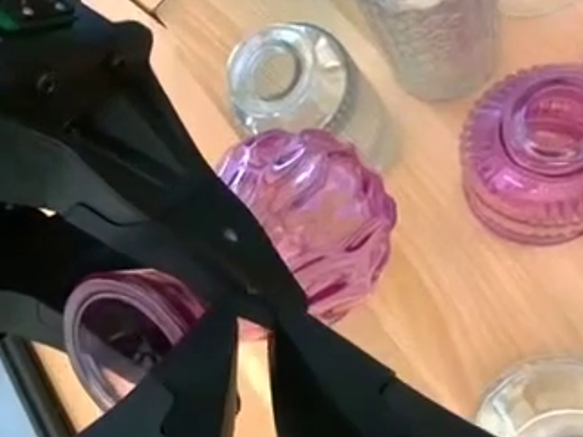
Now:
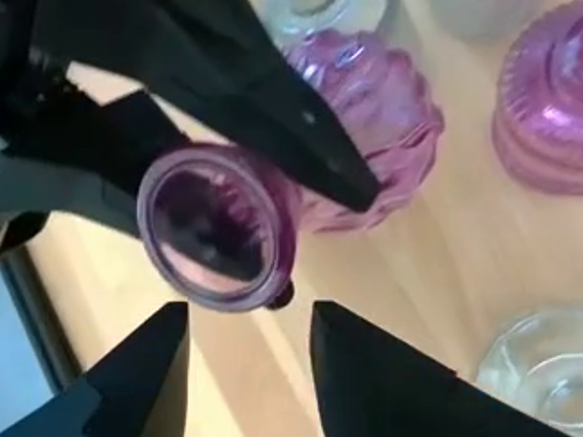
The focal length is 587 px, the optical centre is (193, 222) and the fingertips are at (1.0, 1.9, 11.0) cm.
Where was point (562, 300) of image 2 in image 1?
[548, 352]
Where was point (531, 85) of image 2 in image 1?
[489, 154]
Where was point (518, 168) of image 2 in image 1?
[492, 223]
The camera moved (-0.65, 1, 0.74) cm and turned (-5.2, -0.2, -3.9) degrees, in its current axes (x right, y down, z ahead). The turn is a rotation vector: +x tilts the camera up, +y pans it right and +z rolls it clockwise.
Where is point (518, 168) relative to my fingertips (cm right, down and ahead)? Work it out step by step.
In image 1: (492, 223)
Lens distortion: small
Corrected for the turn = (492, 223) rotated by (5.2, 0.2, 3.9) degrees = (496, 190)
Shift in x = 496 - 518 = -22 px
Pixels from centre = 496 - 193 = 303 px
Depth = (focal length · move right - pixels from centre · move ahead) / shift = (587 · (-0.65) - 303 · 0.74) / (-22) = (-381.55 - 224.22) / (-22) = -605.77 / (-22) = 27.5 cm
Right of the camera ≈ 15.4 cm
Down from the camera ≈ -2.6 cm
Offset = (right, down, depth) - fingertips = (15.4, -2.6, 27.5) - (1.0, 1.9, 11.0) = (14.4, -4.5, 16.5) cm
Would the fingertips close on that exact spot? no
